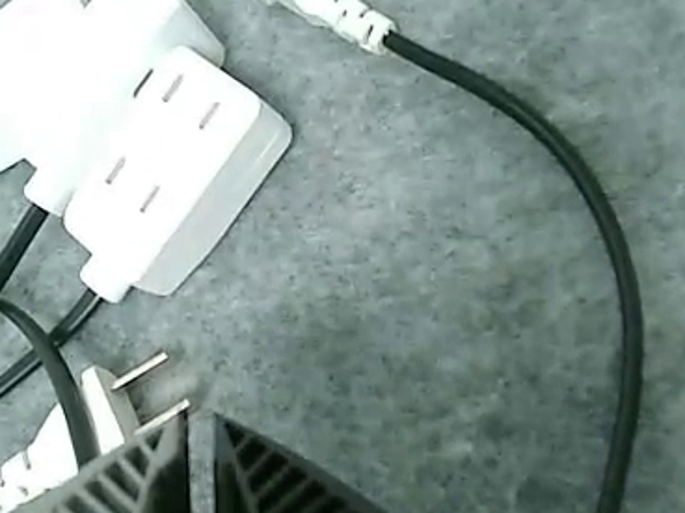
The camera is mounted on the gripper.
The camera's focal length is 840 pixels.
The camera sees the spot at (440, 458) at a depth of 6in.
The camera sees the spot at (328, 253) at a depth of 6in.
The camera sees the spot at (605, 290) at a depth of 6in.
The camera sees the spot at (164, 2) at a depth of 6in.
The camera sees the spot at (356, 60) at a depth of 7in.
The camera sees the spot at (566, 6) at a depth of 6in.
